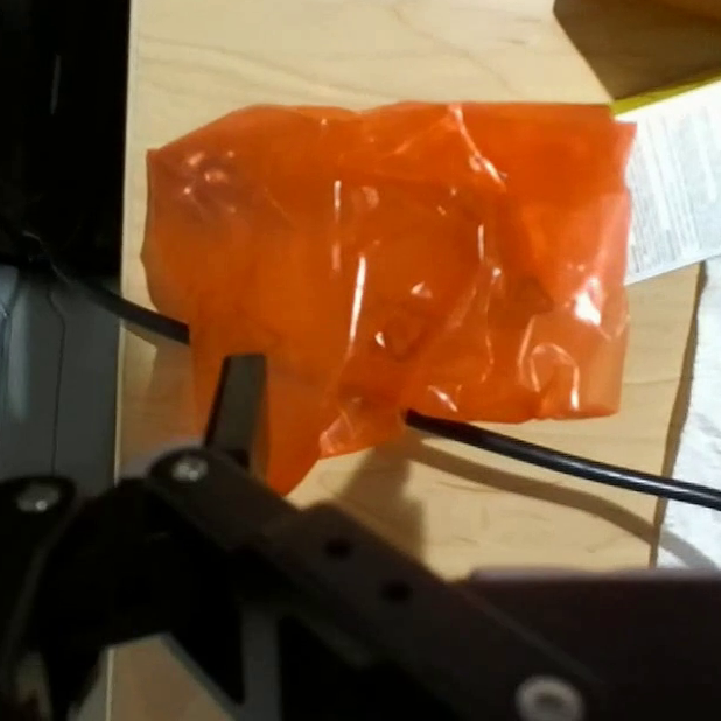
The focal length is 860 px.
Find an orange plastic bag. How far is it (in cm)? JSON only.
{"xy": [387, 244], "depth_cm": 23.5}
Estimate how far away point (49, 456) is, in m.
0.861
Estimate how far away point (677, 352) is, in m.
0.302
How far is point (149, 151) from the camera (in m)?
0.276
